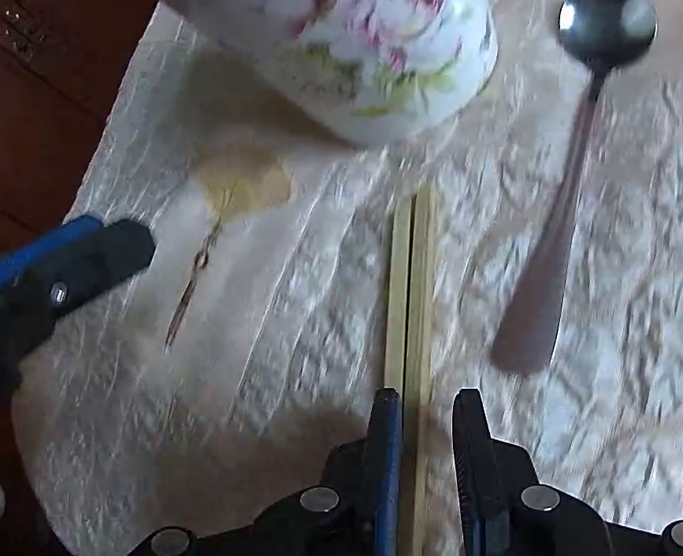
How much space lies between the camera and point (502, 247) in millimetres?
139

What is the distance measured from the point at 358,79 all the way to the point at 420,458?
10.7 cm

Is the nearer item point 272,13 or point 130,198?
point 272,13

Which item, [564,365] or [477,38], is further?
[477,38]

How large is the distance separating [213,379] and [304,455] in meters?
0.054

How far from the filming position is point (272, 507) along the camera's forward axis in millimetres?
80

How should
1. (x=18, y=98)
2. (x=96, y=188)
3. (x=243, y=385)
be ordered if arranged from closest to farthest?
(x=243, y=385)
(x=96, y=188)
(x=18, y=98)

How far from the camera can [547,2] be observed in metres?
0.165

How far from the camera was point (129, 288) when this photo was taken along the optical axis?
0.775ft

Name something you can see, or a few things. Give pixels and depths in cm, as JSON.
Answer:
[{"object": "shiny metal spoon", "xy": [578, 141], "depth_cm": 13.8}, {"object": "utensil holder", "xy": [350, 23], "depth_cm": 11.2}]

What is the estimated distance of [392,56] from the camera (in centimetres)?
12.6

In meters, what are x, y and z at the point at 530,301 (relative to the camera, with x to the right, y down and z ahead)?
(0.053, 0.007, 0.129)

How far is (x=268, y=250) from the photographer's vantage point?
192 mm

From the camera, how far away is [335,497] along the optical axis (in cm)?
8.1

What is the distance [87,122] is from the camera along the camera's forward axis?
1.072 meters

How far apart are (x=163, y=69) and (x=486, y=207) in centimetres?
26.7

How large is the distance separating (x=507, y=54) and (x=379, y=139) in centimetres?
6.2

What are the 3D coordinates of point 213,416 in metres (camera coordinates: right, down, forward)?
(-0.049, 0.051, 0.174)
